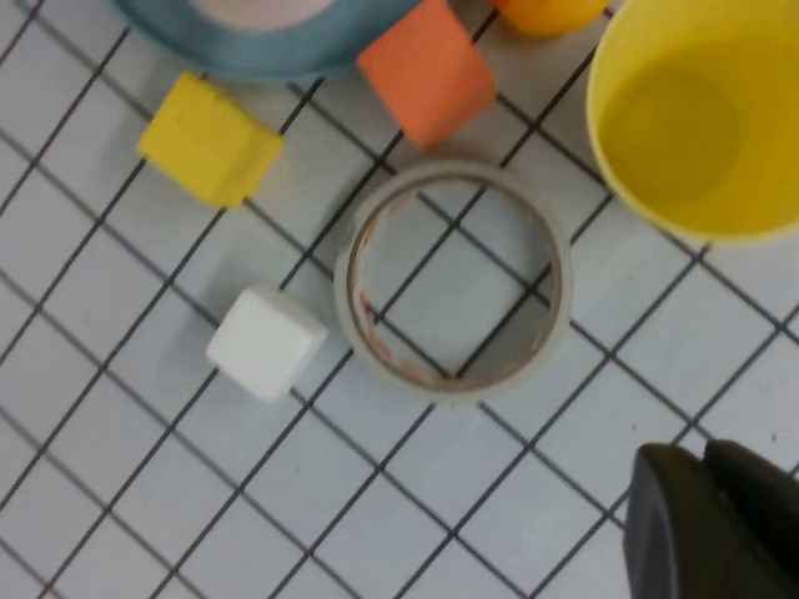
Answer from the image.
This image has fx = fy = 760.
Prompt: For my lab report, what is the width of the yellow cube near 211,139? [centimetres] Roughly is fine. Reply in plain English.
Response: To grasp the yellow cube near 211,139, the gripper must open about 5 centimetres.

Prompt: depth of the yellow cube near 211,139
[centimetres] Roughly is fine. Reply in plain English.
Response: The depth of the yellow cube near 211,139 is 29 centimetres.

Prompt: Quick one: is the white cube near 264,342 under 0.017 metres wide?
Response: Nope.

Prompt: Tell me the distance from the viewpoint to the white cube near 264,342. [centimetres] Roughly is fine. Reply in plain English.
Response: In this image, the depth of the white cube near 264,342 is roughly 30 centimetres.

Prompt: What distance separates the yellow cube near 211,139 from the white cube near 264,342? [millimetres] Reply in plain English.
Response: distance from the yellow cube near 211,139 to the white cube near 264,342 is roughly 81 millimetres

